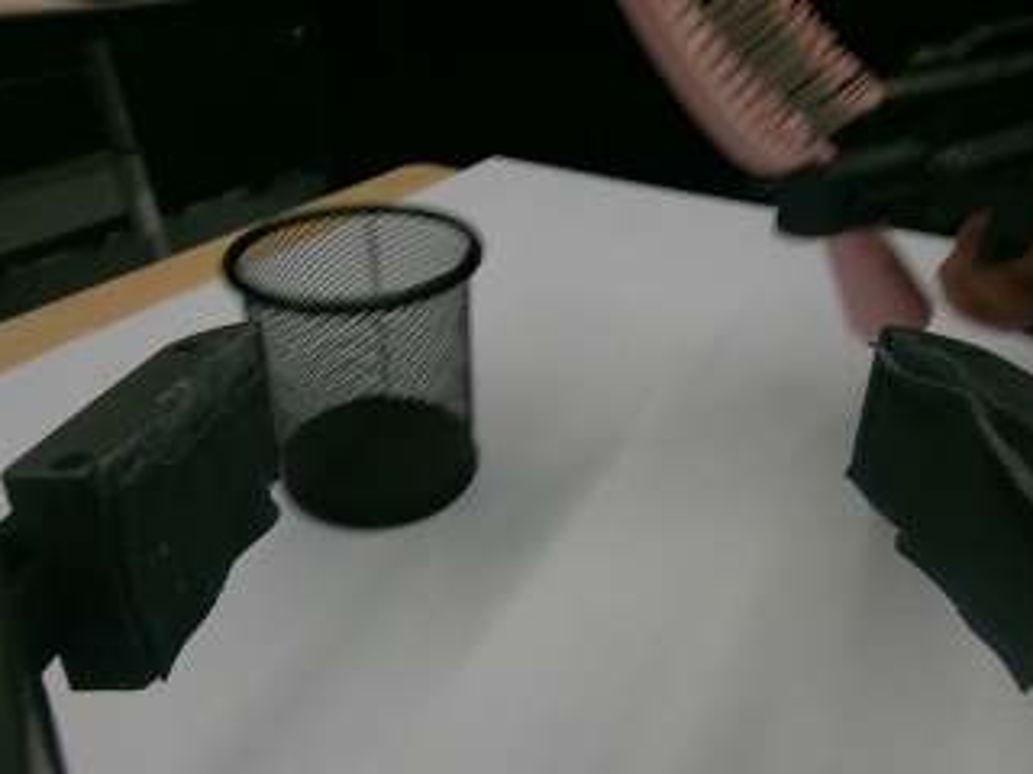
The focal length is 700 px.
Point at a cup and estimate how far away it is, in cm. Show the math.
Pixel: (350, 275)
Endpoints: (351, 208), (351, 524)
Size in the image = 524 − 208 = 316 px
Physical size ≈ 12.4 cm
Distance from the camera = focal length × physical size ÷ size in the image = 700 × 12.4 ÷ 316 = 27.5 cm
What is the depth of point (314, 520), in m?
0.270
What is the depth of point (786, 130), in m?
0.180
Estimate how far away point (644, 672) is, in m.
0.217
